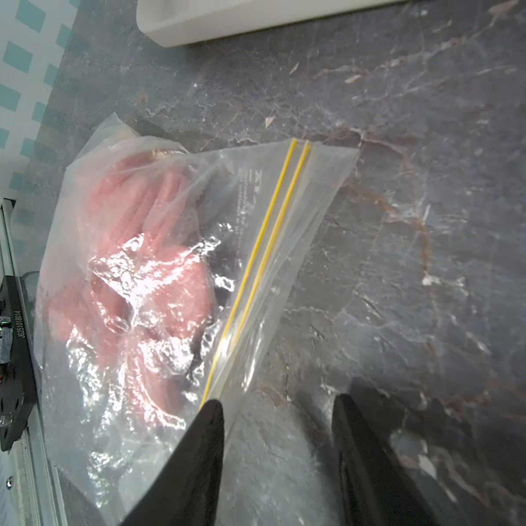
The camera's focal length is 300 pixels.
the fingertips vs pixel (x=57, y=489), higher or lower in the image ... higher
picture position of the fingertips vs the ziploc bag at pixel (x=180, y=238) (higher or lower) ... lower
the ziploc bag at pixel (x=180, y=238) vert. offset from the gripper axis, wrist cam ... 34 millimeters up
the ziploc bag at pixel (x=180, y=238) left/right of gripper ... left
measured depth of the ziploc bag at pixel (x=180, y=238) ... 133 millimeters
